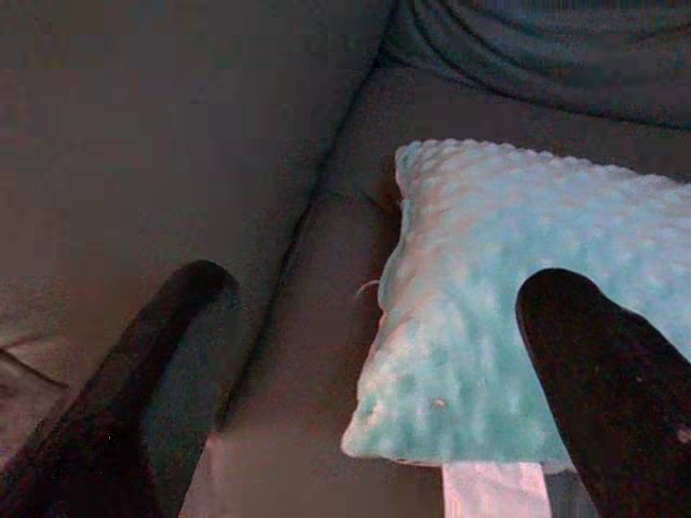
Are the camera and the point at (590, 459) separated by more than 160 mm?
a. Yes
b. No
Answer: b. No
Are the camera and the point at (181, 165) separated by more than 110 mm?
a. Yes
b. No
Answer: a. Yes
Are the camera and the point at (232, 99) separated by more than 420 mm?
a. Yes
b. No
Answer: b. No
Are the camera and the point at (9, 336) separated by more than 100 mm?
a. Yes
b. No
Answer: a. Yes
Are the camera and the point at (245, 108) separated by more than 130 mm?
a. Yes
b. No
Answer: a. Yes
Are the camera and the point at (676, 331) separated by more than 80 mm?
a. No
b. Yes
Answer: b. Yes
